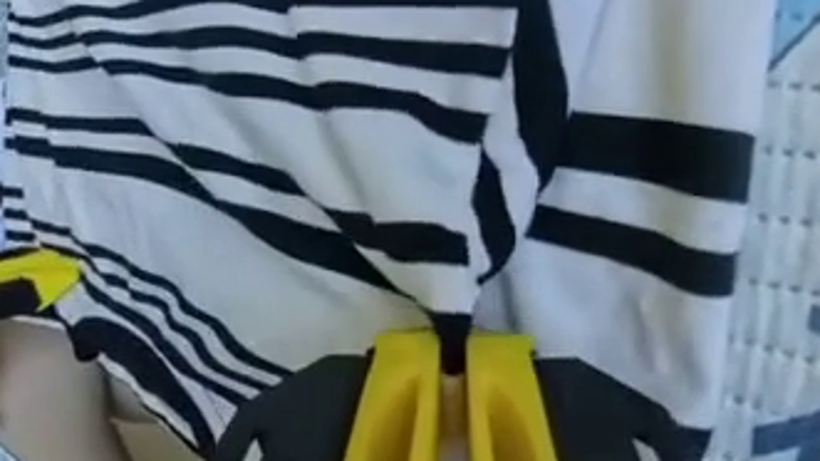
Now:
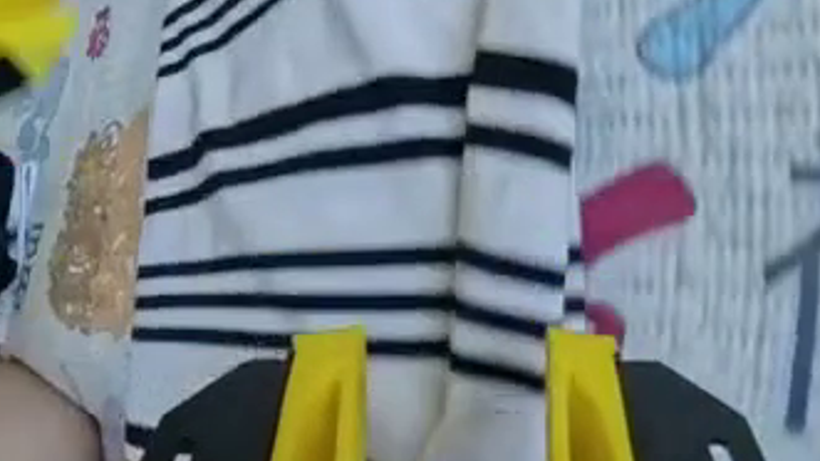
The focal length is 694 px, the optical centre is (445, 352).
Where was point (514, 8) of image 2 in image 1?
moved
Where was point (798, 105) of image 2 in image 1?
out of view
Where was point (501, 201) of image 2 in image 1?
moved
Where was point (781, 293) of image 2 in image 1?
out of view
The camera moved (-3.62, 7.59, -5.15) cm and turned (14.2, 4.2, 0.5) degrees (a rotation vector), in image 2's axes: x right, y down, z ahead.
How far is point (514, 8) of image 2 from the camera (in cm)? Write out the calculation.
Same point in image 1: it moved, so can't triangulate
Depth ≈ 21.8 cm
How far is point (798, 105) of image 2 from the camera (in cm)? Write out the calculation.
Same point in image 1: out of view, so can't triangulate
Depth ≈ 18.0 cm
